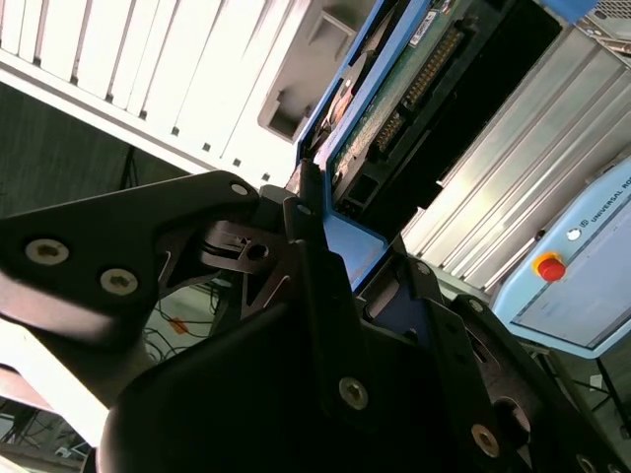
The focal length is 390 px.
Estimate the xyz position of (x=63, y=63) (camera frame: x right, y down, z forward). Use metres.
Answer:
(-0.274, -0.187, 0.421)

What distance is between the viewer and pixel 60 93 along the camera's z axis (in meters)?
0.439

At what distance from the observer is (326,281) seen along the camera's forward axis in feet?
0.294

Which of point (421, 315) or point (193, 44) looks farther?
point (193, 44)

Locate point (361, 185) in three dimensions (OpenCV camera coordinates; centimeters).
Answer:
(1.6, -1.6, 13.1)

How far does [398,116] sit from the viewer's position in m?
0.120

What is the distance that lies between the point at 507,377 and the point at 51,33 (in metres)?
0.510

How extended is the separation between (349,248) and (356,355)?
0.216 feet

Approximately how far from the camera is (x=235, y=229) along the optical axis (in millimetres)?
107

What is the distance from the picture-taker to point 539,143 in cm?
45.6

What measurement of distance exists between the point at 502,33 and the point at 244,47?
35.9 cm

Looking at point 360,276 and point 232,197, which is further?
point 360,276

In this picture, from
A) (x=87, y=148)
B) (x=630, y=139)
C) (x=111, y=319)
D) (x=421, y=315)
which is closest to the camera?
(x=111, y=319)

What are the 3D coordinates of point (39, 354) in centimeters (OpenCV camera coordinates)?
(-4.7, 2.1, 6.6)

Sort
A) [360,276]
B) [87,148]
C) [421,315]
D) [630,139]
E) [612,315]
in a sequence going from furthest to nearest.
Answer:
[87,148]
[612,315]
[630,139]
[360,276]
[421,315]

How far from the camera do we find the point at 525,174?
0.477 metres

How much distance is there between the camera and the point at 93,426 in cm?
6.5

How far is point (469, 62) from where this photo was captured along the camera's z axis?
0.109 meters

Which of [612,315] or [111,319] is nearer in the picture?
[111,319]

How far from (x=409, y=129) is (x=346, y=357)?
7.6 cm

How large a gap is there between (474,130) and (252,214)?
71 millimetres

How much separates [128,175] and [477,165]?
1090mm

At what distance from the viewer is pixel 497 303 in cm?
53.4
